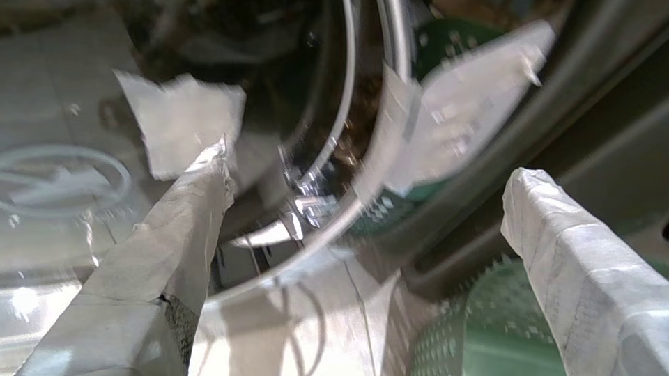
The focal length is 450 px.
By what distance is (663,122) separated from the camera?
0.888 feet

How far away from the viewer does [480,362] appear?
72.3 centimetres

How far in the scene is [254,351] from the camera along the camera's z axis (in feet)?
2.279

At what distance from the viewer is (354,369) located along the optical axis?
702 millimetres

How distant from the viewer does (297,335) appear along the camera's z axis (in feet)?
2.336

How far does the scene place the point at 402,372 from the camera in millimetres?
706

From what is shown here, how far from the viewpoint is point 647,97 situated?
0.262 metres

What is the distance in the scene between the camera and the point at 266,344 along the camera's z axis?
2.305 ft

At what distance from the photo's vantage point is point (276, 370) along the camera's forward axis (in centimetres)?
68.9
